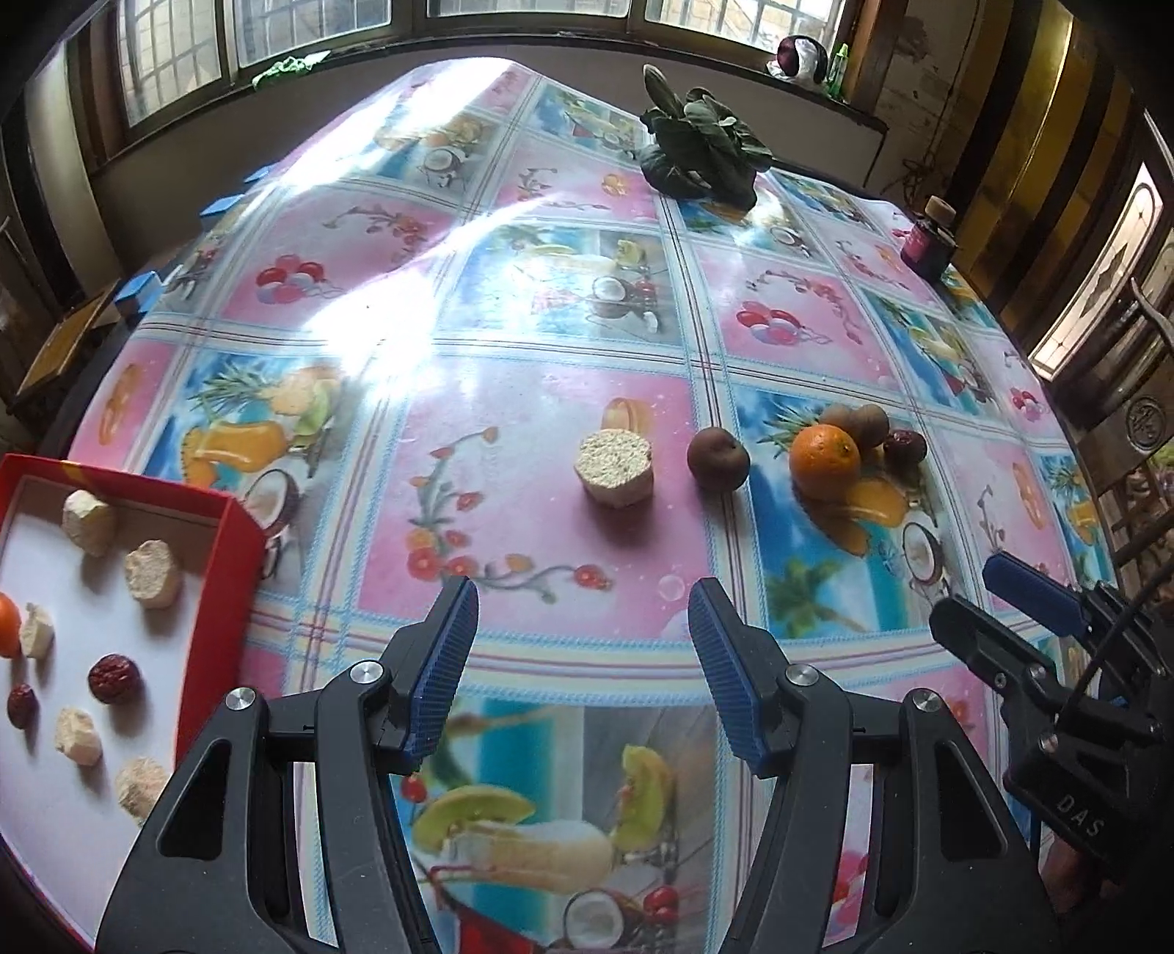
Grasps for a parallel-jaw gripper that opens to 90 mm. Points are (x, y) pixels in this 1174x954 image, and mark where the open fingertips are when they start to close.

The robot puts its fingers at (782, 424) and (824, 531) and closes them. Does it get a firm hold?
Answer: Yes

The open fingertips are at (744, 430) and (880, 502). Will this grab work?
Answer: Yes

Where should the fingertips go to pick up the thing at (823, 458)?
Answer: [[770, 430], [857, 517]]

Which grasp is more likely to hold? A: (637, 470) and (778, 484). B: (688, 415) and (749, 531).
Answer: B

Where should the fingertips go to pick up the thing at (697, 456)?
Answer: [[662, 440], [762, 503]]

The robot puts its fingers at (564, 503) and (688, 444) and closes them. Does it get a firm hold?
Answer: No

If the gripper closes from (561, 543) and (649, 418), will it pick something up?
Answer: Yes

